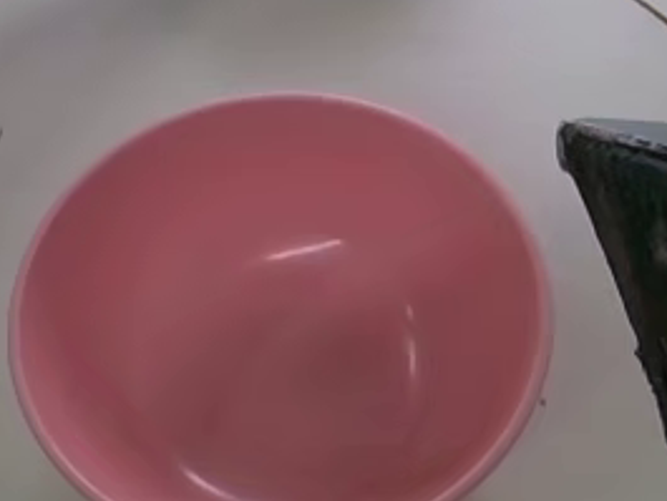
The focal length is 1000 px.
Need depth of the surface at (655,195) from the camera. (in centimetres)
8.9 cm
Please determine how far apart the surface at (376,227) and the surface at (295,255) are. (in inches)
1.0 in
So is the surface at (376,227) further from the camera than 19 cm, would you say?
yes
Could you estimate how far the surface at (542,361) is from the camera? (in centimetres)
22.8 cm
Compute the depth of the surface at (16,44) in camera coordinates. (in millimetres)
375 mm
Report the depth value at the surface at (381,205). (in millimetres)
280 mm
